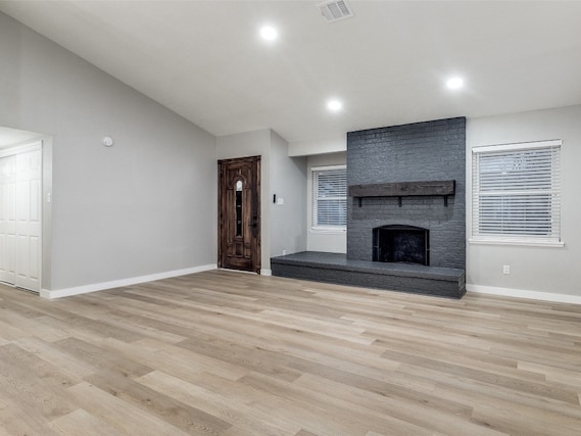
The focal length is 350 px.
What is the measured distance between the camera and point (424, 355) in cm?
273

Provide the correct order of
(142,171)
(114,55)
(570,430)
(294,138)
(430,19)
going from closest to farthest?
1. (570,430)
2. (430,19)
3. (114,55)
4. (142,171)
5. (294,138)

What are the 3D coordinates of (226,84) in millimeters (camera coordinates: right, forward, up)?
(-920, 4994, 1910)

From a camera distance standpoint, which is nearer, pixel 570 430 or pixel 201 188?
pixel 570 430

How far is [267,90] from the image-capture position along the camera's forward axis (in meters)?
5.04

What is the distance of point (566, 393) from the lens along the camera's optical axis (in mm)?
2182

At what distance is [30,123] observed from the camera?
4.30 meters

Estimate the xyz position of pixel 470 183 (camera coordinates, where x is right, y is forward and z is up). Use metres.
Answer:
(2.60, 5.10, 0.50)

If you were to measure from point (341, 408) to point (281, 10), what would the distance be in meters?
3.49

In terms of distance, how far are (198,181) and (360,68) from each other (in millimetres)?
3641

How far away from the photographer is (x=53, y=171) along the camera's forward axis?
177 inches

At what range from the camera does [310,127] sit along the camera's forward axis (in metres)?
6.07

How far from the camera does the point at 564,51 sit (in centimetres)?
355

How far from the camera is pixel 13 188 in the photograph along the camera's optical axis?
5257 millimetres

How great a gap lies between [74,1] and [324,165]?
4.75 metres

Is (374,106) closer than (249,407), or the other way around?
(249,407)

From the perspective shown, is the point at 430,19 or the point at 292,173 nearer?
the point at 430,19

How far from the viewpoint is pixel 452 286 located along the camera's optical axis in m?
4.56

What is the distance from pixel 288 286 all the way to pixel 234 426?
3564mm

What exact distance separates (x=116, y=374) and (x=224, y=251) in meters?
4.54

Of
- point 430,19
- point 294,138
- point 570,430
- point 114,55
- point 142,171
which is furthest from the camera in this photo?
point 294,138

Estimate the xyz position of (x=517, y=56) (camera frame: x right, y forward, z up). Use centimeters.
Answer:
(237, 370, 169)

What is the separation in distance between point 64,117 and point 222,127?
8.40 feet
